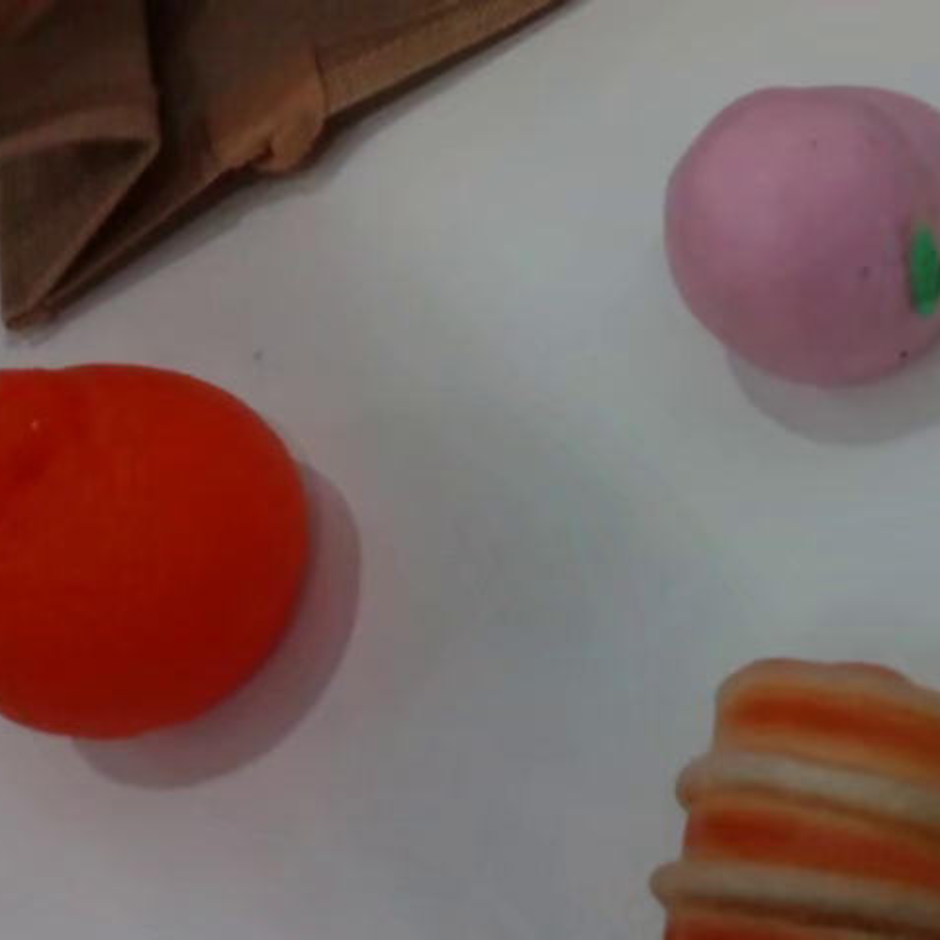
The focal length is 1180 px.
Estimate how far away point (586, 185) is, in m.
0.286
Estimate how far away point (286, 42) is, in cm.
32.7
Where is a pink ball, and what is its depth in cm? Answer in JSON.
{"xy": [821, 224], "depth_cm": 20.5}
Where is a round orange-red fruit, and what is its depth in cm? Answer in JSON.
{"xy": [108, 547], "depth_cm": 22.9}
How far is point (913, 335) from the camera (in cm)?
22.2
